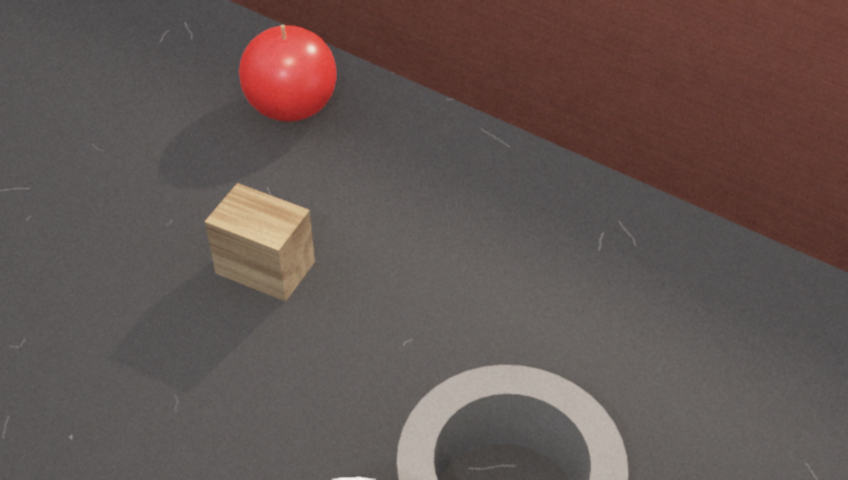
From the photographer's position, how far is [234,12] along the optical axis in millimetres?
849

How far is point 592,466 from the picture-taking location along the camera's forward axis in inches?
20.95

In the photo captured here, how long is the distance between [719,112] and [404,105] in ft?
1.504

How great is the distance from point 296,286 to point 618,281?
195 mm

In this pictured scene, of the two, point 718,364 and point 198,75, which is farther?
point 198,75

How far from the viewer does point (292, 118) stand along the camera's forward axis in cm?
74.6

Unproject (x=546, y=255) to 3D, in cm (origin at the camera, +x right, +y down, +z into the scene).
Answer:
(7.6, 1.0, 68.6)

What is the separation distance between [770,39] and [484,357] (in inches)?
21.56

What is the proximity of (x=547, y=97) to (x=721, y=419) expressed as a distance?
68.2cm

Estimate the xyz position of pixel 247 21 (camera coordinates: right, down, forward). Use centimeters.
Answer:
(-13.4, -16.6, 84.1)

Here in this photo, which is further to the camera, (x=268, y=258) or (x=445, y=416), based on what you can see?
(x=268, y=258)

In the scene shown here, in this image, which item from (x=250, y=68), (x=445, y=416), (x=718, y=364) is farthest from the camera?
(x=250, y=68)

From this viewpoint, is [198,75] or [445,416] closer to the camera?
[445,416]

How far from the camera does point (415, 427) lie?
54.6cm

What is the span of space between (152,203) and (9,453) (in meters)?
0.190

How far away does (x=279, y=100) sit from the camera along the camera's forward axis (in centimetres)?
72.9

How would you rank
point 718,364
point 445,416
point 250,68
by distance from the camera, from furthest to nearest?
point 250,68, point 718,364, point 445,416

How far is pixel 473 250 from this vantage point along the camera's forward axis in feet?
2.257

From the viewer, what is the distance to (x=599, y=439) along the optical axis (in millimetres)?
542

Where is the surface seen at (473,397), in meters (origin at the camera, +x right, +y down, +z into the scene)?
(0.025, 0.079, 0.558)

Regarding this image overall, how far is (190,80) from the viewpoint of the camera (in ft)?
2.607

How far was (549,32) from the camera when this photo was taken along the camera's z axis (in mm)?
1175

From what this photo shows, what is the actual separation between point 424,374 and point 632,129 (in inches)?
25.30
